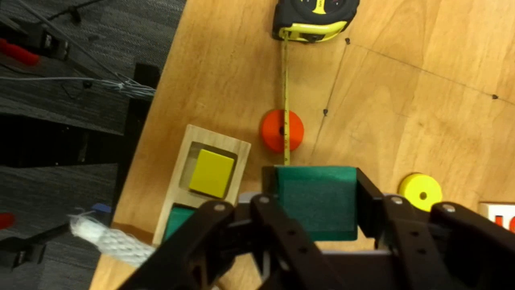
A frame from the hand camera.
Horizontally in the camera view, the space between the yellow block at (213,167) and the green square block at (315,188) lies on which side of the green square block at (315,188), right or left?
Left.

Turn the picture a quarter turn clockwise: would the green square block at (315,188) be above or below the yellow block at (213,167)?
Below.

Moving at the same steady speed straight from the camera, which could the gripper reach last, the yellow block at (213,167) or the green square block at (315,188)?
The yellow block.

